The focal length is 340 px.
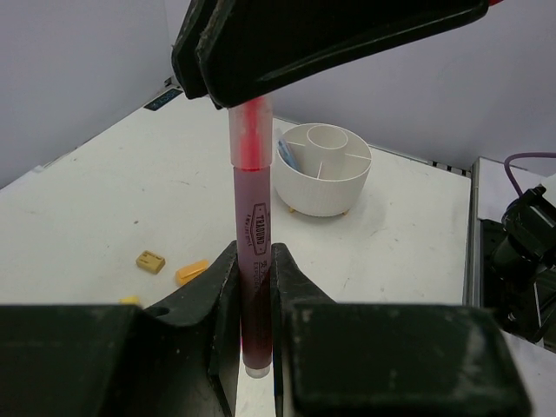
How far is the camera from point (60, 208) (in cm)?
53.3

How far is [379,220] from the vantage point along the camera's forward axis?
56.6 cm

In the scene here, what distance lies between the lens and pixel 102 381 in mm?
32

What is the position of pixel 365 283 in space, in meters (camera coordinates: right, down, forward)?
(0.132, 0.101, 0.478)

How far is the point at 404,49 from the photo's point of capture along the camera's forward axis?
62.8 centimetres

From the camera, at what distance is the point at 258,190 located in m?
0.104

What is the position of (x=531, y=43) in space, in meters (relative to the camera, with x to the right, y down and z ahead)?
(0.425, -0.274, 0.552)

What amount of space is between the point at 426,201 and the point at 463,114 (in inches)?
8.08

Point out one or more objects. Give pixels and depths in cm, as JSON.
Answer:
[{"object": "round white tub", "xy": [323, 170], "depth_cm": 52.7}, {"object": "pink marker", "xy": [252, 200], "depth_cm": 10.4}, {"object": "blue pen", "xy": [289, 157], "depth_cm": 52.4}]

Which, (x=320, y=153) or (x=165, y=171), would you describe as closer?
(x=320, y=153)

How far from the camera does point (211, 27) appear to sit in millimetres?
74

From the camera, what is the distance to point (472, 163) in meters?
0.712

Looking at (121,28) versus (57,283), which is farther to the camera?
(121,28)

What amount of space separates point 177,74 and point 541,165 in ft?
2.635

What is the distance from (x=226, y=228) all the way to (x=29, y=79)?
1.330ft

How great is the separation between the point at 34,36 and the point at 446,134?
30.03 inches

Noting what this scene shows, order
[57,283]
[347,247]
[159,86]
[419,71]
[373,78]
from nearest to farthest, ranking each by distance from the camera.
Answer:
[57,283], [347,247], [419,71], [373,78], [159,86]

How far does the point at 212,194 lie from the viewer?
22.79 inches
